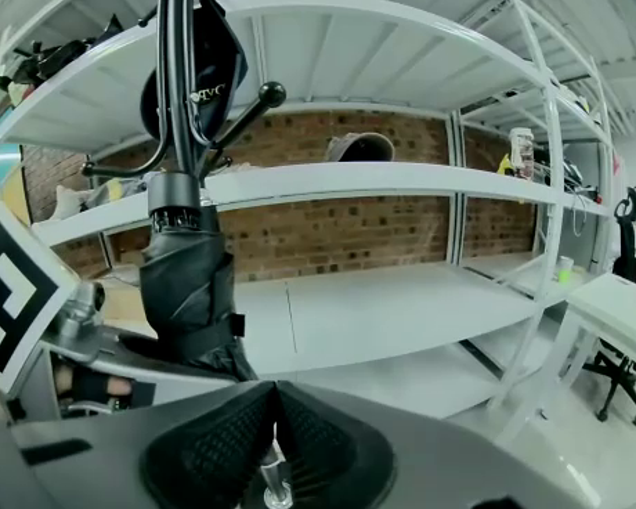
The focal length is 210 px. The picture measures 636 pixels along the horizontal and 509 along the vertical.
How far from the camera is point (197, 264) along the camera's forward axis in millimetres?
116

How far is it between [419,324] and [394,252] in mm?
633

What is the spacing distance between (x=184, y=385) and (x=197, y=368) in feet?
0.081

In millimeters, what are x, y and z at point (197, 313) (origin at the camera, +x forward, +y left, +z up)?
(113, 76, -36)

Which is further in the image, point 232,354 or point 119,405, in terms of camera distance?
point 232,354

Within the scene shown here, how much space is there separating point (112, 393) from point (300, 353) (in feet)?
1.530

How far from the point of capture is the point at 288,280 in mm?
1038

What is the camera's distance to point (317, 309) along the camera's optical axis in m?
0.724

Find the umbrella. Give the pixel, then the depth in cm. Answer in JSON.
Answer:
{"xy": [185, 287], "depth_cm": 11.0}

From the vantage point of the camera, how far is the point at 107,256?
81.5 centimetres

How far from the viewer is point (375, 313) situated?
693mm

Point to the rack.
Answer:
(172,58)

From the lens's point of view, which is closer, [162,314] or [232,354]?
[162,314]

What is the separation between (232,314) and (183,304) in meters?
0.046

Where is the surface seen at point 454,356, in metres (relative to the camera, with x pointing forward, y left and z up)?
(0.986, -0.763, -0.522)

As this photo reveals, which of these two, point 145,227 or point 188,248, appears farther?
point 145,227

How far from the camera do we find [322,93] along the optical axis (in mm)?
827

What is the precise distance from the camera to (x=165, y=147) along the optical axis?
20.0cm

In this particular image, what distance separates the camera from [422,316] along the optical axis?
66.3 centimetres
